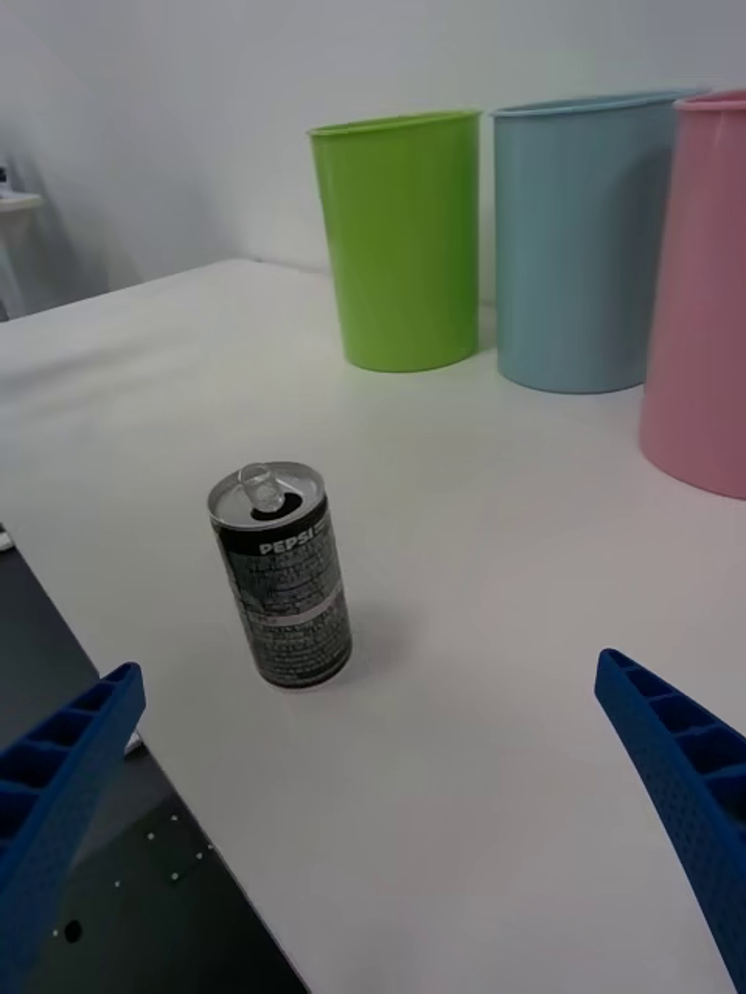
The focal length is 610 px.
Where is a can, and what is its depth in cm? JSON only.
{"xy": [283, 578], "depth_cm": 26.2}
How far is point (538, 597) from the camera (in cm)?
34.0
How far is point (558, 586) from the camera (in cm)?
34.6
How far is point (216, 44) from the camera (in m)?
0.96
